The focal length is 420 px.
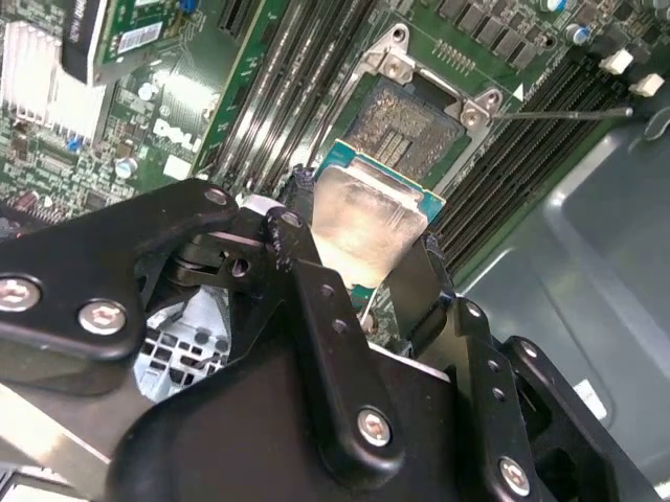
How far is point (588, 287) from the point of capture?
0.186 m

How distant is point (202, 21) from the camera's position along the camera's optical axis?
18.5 centimetres

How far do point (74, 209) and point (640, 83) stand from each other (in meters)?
0.300

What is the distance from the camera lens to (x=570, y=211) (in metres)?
0.218

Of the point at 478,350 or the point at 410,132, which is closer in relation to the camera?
the point at 478,350

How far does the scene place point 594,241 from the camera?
19.6 centimetres

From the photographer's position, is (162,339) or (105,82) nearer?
(105,82)

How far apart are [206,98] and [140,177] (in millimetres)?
62

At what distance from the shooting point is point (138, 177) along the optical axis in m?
0.231

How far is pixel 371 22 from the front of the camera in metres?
0.184

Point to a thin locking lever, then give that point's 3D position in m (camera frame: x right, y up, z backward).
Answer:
(565,115), at (0.090, 0.052, -0.159)

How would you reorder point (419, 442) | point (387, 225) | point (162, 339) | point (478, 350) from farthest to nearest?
point (162, 339) → point (387, 225) → point (478, 350) → point (419, 442)

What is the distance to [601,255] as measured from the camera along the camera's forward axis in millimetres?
189

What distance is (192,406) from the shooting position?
0.191 ft

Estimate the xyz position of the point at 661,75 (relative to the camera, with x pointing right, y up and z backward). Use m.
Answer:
(0.155, 0.082, -0.194)

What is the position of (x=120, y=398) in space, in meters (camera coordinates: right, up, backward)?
(-0.031, -0.022, -0.061)

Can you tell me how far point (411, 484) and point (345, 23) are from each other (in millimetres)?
183

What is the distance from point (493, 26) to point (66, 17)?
16.2 centimetres
